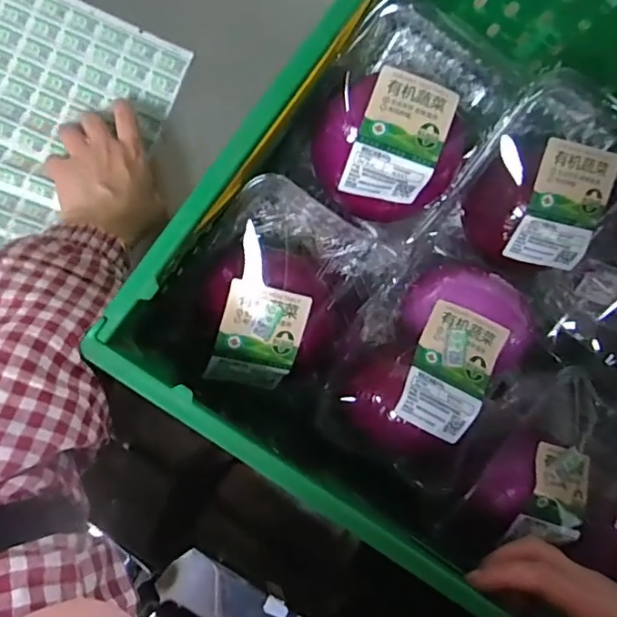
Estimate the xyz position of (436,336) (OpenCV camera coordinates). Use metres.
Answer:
(0.088, 0.019, 0.380)

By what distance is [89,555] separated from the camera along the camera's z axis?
9.29 inches

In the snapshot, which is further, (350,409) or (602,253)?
(602,253)

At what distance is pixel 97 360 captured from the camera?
0.297m

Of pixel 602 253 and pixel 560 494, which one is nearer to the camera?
pixel 560 494

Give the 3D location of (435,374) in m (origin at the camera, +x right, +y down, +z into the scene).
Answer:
(0.086, 0.045, 0.372)

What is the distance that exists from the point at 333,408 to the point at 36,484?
8.15 inches

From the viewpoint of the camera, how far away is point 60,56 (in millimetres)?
509

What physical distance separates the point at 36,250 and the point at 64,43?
27.9 centimetres

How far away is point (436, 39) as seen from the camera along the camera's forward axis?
40.8 cm

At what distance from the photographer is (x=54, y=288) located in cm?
31.4

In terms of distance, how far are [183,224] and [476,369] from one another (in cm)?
21.9

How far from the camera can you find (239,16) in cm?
68.0

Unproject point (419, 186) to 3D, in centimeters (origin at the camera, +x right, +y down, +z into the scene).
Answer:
(7.6, -8.3, 37.6)

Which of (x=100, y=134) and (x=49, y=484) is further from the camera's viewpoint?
(x=100, y=134)

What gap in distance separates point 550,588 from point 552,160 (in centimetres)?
27.2

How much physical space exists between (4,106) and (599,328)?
58.0 centimetres

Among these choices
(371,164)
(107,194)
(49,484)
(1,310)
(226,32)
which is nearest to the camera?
(49,484)

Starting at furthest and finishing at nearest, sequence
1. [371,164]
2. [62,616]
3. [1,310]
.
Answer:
[371,164], [1,310], [62,616]

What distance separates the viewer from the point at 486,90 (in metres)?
0.421

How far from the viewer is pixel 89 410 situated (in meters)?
0.285

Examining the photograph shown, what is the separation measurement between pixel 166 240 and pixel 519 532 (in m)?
0.313

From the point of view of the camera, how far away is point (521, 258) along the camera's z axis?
1.357 ft
